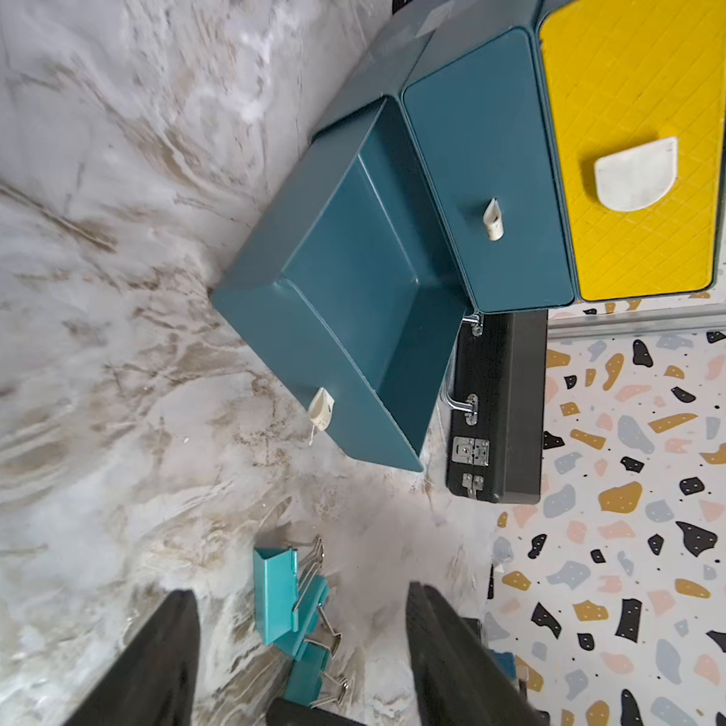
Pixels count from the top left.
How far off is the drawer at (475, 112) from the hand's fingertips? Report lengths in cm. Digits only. 25.4
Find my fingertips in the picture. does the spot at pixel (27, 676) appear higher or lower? lower
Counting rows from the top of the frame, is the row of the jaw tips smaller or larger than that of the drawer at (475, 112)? larger
